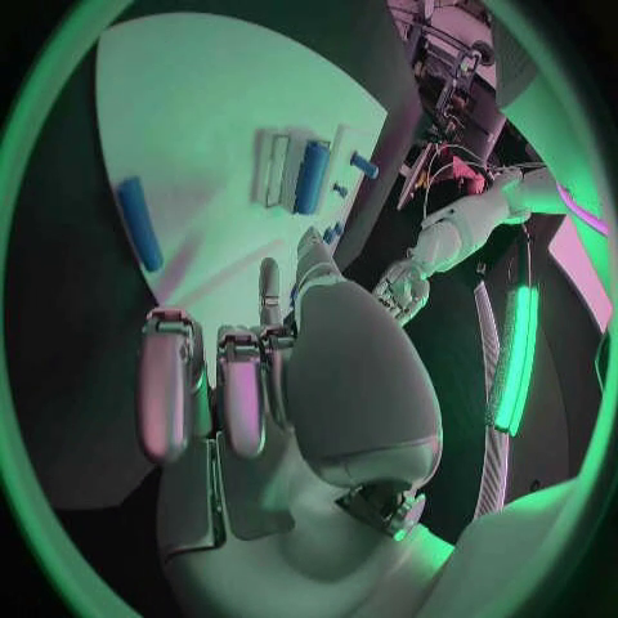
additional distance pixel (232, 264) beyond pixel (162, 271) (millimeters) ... 65
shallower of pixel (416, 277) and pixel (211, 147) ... pixel (211, 147)
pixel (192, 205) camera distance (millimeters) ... 102
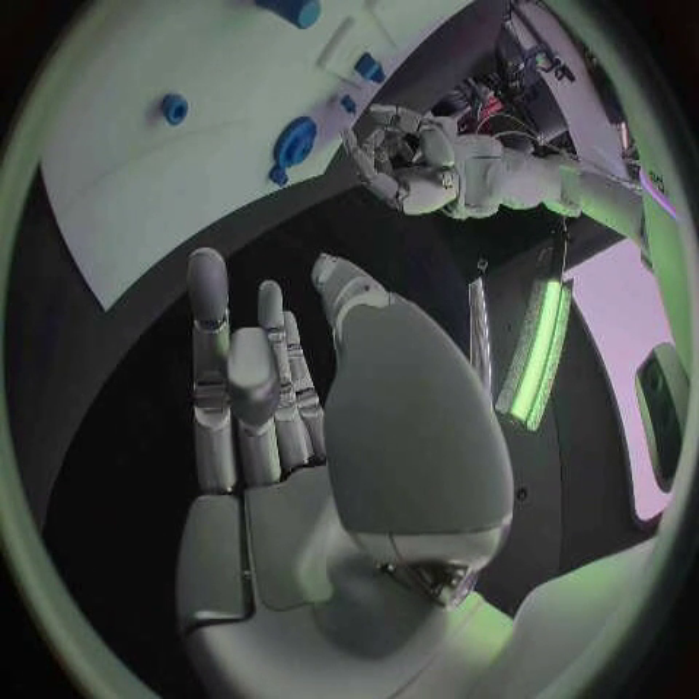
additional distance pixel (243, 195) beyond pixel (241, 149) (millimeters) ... 63
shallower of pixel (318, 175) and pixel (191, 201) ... pixel (191, 201)
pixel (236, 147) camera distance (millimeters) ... 132
